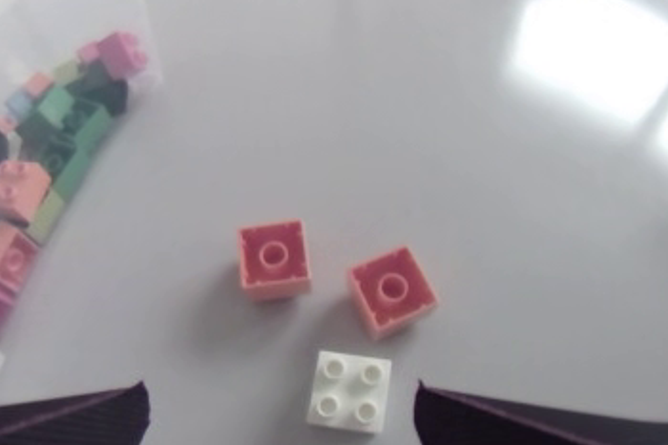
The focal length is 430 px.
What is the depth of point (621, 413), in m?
0.17
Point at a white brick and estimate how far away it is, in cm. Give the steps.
Pixel: (352, 388)
Endpoints: (312, 386), (386, 398)
Size in the image = sqrt((386 - 312)^2 + (398 - 386)^2) = 75 px
Physical size: about 3.1 cm
Distance = focal length * physical size / size in the image = 430 * 3.1 / 75 = 17.8 cm
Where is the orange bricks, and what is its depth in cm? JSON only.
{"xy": [273, 260], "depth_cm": 20.7}
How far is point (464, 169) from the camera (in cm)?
22.9
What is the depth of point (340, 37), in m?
0.28
